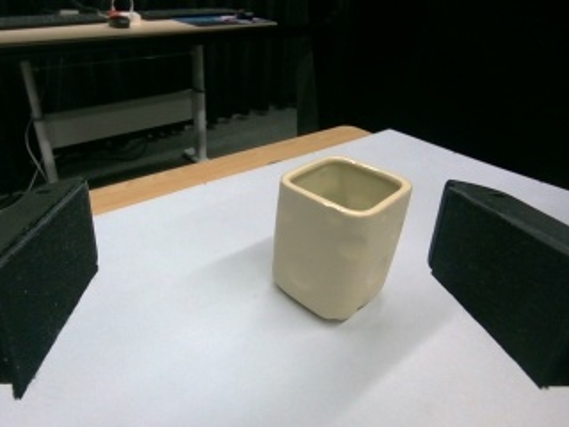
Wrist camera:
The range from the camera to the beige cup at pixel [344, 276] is 28.3 cm.
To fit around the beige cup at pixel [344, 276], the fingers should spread 9.8 cm.
